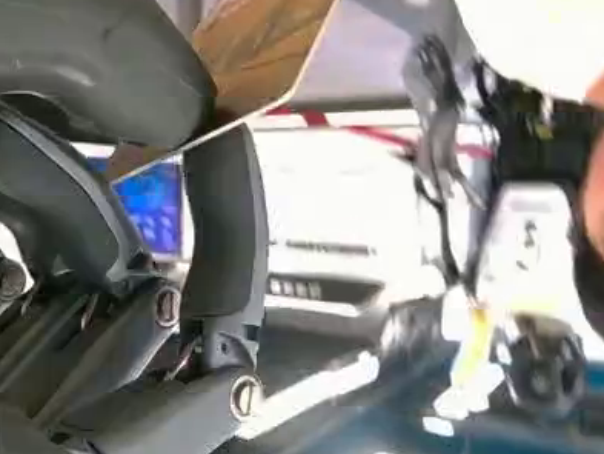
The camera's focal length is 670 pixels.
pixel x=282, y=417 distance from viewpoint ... 4.4 m.
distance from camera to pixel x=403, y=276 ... 7.4 m.
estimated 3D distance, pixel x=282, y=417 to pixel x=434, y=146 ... 2.8 m.
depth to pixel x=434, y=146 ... 2.0 m.
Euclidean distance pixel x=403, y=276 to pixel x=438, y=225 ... 5.5 m.
